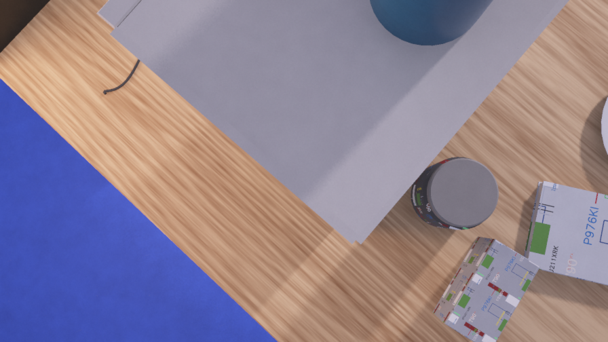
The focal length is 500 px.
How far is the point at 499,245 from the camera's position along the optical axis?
2.045 feet

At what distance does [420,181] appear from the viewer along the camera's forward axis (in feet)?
2.118

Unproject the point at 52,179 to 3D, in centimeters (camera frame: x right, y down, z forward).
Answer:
(-80.4, 2.7, 161.0)

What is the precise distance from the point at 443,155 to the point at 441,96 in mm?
461

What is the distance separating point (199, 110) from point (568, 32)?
0.642 m

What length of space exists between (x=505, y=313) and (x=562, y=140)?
25.9 centimetres

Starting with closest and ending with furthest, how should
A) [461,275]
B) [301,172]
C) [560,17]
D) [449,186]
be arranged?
1. [301,172]
2. [449,186]
3. [461,275]
4. [560,17]

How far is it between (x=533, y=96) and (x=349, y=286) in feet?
1.223

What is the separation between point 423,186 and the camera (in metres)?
0.614

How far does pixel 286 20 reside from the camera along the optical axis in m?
0.272

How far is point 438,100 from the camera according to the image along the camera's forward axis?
0.870 ft

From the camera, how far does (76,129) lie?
2.409ft

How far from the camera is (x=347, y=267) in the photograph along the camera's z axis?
702mm

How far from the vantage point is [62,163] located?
5.291ft

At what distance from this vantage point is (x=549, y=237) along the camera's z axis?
677 mm

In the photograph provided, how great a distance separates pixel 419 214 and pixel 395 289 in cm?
11.0

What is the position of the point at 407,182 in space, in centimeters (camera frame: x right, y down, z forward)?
(5.4, 0.6, 26.2)

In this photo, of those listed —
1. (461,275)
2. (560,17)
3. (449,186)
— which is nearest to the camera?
(449,186)

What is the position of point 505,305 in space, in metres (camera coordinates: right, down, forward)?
(0.247, 0.164, 0.617)

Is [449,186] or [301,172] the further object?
[449,186]

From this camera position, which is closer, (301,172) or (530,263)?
(301,172)

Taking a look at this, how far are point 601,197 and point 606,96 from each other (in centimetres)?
14.5

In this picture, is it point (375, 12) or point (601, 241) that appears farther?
point (601, 241)
